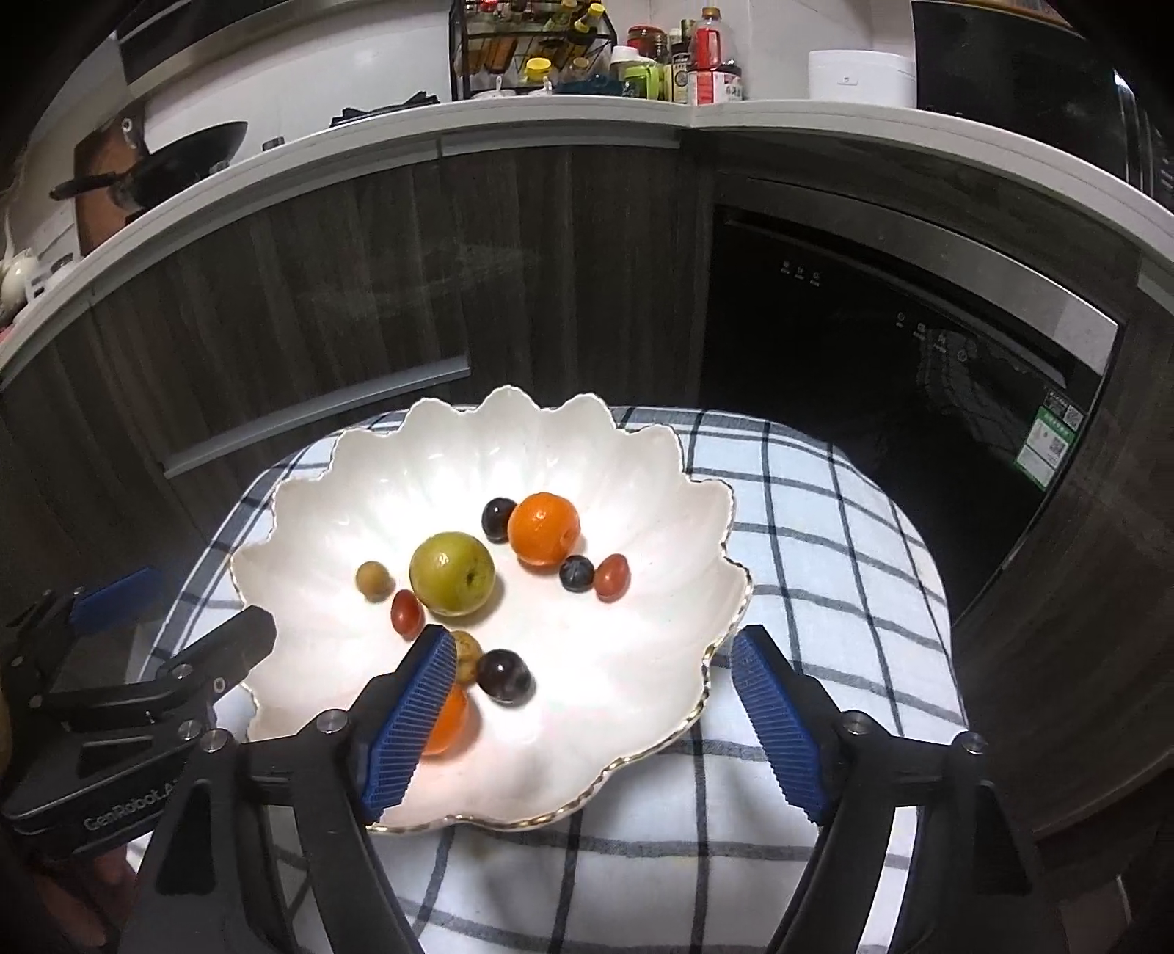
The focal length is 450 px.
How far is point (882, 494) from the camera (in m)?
0.330
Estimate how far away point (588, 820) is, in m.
0.174
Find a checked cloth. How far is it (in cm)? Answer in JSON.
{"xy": [690, 853], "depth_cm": 15.8}
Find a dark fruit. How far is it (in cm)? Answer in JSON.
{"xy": [507, 680], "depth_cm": 20.3}
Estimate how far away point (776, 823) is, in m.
0.162
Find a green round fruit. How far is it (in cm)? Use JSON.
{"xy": [450, 571], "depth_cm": 22.9}
